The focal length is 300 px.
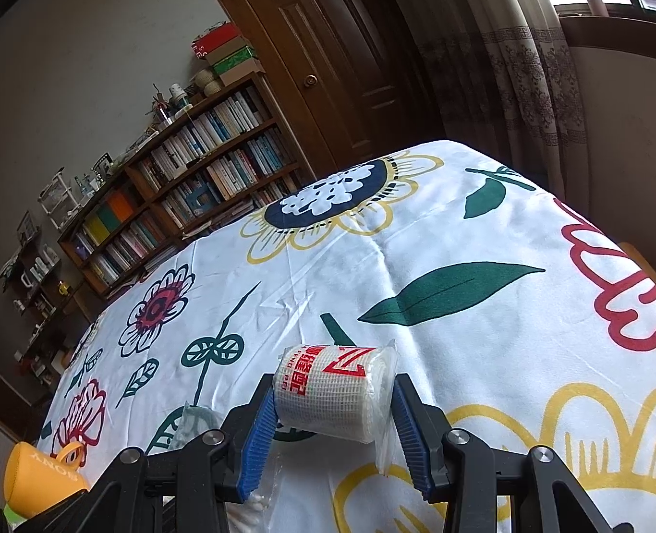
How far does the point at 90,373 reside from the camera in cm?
30.4

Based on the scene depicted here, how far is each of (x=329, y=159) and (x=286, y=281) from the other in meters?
1.427

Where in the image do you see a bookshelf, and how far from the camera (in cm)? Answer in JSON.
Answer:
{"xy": [182, 196], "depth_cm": 144.1}

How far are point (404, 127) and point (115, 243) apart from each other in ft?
6.069

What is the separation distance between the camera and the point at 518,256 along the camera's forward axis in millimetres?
156

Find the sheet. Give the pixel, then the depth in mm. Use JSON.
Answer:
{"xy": [479, 235], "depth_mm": 185}

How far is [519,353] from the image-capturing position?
112 mm

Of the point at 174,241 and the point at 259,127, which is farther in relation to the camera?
the point at 174,241

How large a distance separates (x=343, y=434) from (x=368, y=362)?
29 millimetres

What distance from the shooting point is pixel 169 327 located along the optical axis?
0.273 metres

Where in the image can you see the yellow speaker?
(42, 475)

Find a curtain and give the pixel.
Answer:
(518, 61)

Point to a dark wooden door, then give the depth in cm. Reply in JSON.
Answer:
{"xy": [346, 52], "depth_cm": 128.2}

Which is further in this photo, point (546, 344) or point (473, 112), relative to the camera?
point (473, 112)

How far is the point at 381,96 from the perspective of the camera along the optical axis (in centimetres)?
141.6

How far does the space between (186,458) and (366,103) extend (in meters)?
1.686

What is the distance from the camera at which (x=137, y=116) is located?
126.4cm

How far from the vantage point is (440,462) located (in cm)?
6.4

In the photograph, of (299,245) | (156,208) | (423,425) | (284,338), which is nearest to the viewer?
(423,425)

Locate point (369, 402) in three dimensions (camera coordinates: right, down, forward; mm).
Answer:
(14, 45, 90)

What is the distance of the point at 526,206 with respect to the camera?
0.187m

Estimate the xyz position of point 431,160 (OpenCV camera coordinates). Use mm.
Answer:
(117, -126, 313)
